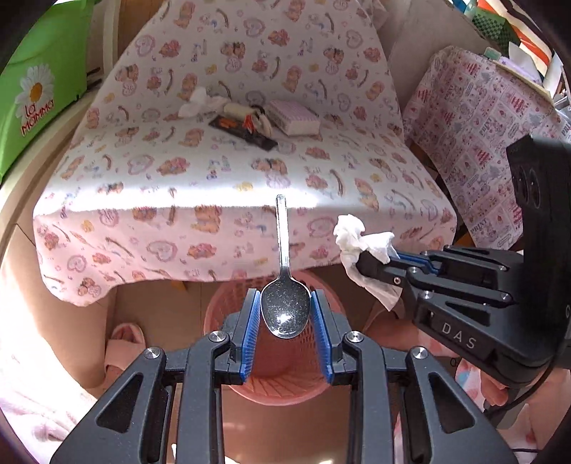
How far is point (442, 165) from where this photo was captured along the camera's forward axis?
46.5 centimetres

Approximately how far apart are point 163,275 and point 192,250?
0.198ft

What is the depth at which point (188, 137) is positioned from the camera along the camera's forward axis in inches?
9.07

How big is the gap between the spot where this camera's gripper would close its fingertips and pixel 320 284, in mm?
273

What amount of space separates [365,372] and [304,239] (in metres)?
0.180

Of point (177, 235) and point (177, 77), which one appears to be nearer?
point (177, 235)

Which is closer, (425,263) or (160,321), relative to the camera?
(425,263)

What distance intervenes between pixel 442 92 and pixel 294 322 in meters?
0.693

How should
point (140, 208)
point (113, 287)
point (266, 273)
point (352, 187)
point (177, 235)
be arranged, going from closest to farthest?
point (140, 208), point (177, 235), point (352, 187), point (266, 273), point (113, 287)

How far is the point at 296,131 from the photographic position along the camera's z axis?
0.878 ft

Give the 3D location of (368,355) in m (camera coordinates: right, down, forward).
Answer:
(0.031, 0.043, 0.069)

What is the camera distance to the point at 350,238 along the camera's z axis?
14.3 cm

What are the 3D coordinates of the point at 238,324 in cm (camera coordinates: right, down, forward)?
(-2.0, 3.8, 9.0)

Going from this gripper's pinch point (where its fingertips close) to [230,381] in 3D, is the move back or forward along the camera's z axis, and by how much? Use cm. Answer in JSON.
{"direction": "back", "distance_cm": 6.5}

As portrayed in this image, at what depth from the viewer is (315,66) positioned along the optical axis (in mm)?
286

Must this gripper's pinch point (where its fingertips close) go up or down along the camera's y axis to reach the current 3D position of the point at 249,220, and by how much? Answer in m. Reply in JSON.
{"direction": "up", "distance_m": 0.051}

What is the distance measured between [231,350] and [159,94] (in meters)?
0.364

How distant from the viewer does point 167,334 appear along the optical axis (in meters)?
0.456

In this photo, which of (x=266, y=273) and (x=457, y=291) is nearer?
(x=457, y=291)

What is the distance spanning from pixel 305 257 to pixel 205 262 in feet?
0.410

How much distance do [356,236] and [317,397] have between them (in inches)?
19.93

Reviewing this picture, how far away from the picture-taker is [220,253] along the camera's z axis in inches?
9.41

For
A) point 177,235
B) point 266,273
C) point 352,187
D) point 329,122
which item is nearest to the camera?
point 177,235

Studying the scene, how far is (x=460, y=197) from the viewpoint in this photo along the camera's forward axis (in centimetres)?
40.4

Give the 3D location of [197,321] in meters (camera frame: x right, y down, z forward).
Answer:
(-0.220, 0.211, 0.496)

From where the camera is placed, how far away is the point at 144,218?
16.6 centimetres

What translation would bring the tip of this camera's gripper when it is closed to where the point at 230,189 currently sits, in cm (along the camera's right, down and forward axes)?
(-4.8, -7.9, 5.9)
